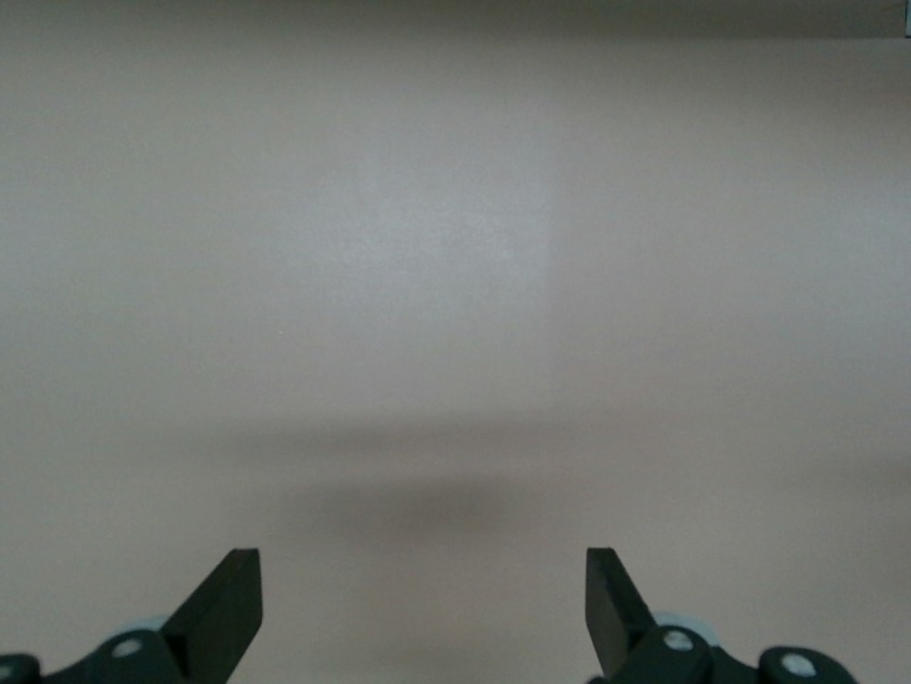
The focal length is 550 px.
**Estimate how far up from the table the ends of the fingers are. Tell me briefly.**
The tool tip's height over the table is 40.3 cm.

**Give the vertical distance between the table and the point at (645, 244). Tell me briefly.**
Measured up from the table, the point at (645, 244) is at 0.0 cm.

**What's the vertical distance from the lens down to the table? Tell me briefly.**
The camera is 56.5 cm above the table.

